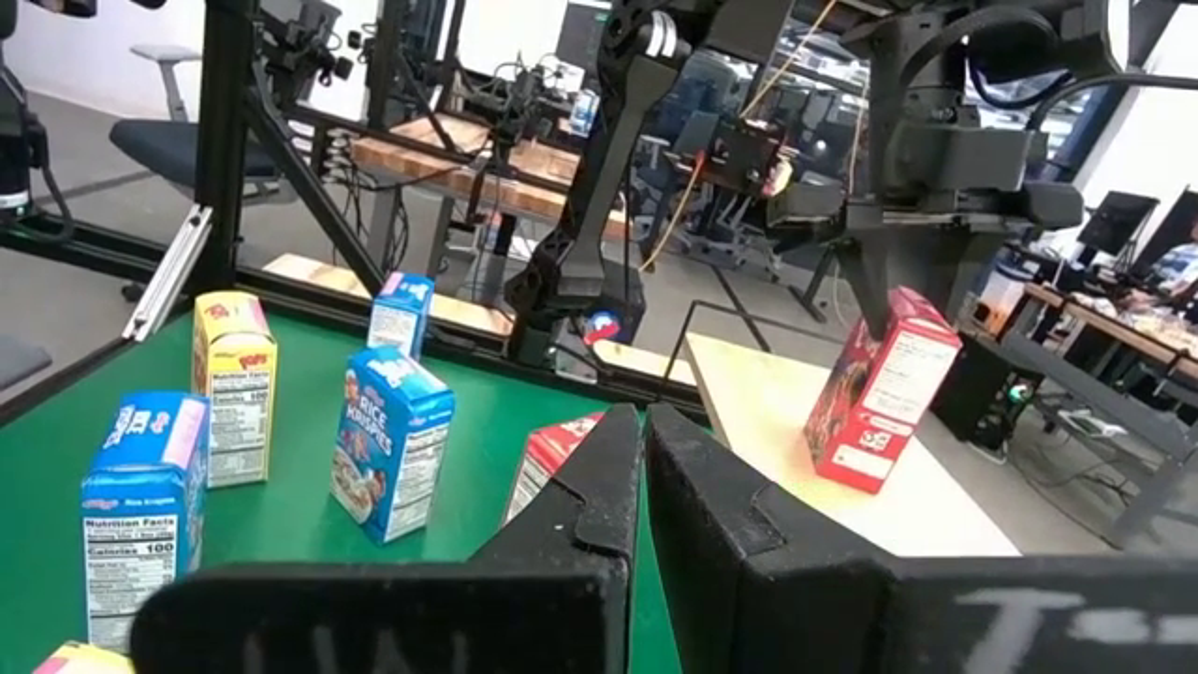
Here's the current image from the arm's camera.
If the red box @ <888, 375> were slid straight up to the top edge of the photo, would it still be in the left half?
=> no
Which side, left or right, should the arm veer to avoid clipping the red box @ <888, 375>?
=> left
